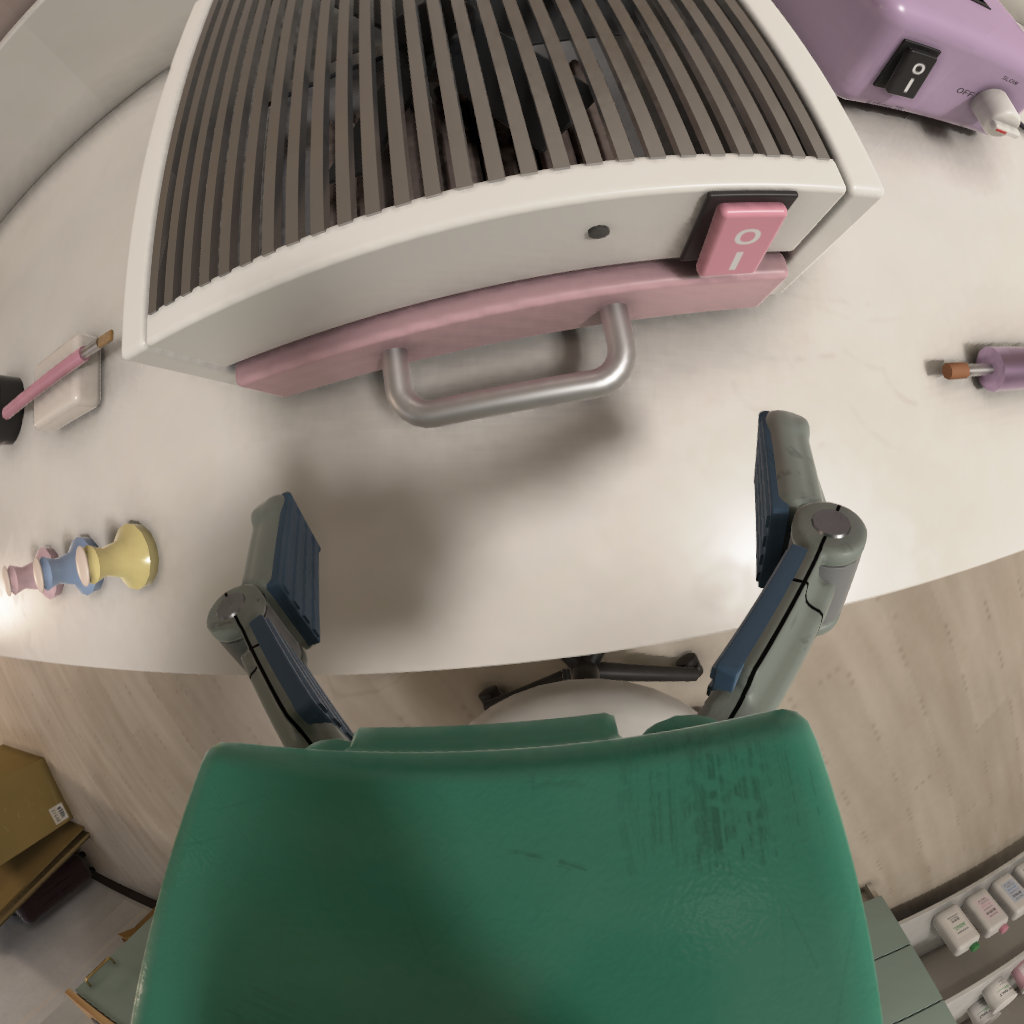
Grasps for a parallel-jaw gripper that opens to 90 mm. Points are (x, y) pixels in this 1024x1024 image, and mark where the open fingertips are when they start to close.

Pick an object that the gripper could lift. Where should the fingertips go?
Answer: [[123, 601], [129, 520]]

